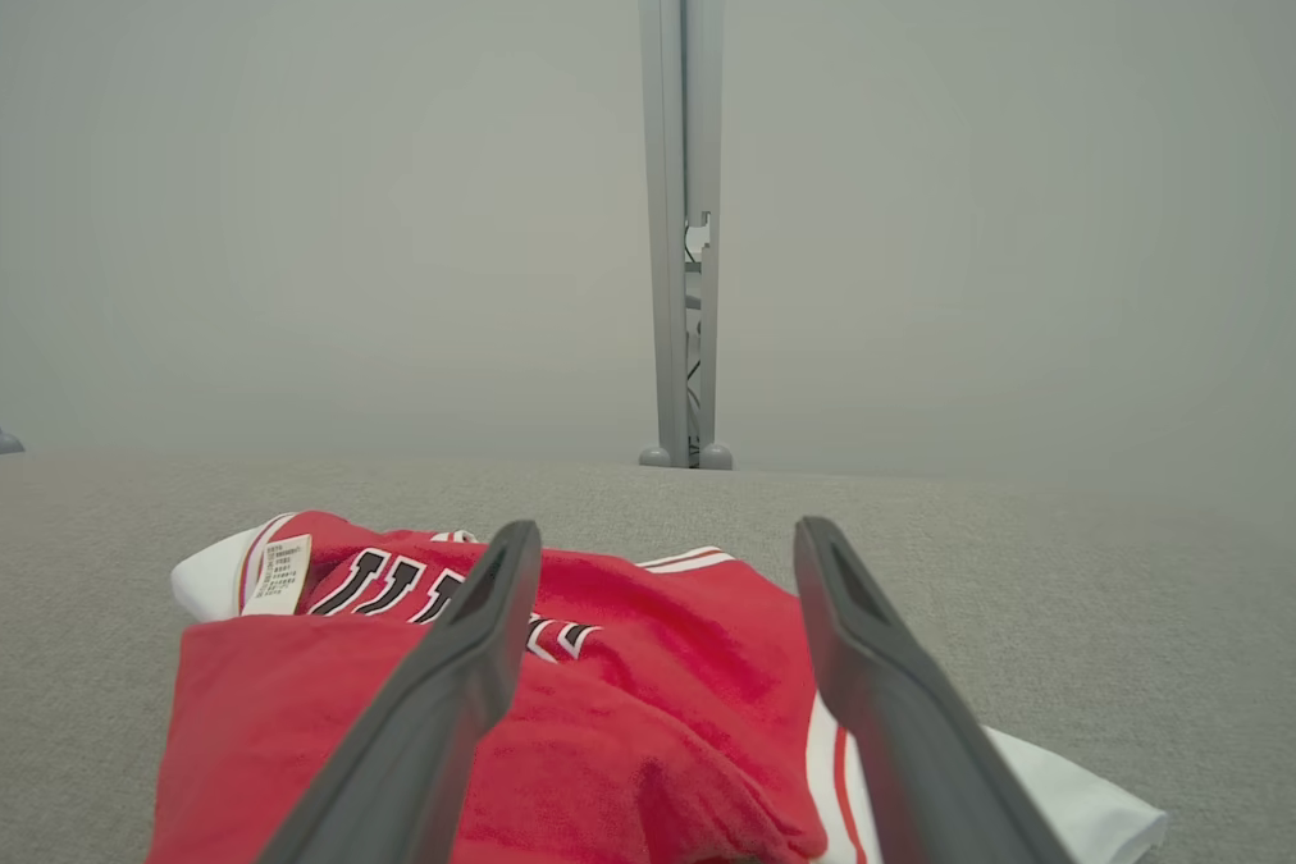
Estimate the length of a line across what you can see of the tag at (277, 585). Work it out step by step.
True size ≈ 2.8 cm
Edge pixels: (268, 613), (293, 538)
Apparent size = √((293 - 268)² + (613 - 538)²) = 79 px
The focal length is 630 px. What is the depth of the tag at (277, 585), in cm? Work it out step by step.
Distance from the camera = focal length × true size / apparent size = 630 × 2.8 / 79 = 22.3 cm
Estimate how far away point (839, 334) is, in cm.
68.6
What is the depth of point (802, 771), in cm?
18.3
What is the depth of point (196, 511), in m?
0.410
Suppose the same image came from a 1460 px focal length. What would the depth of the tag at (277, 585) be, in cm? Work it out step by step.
Distance from the camera = focal length × true size / apparent size = 1460 × 2.8 / 79 = 51.7 cm
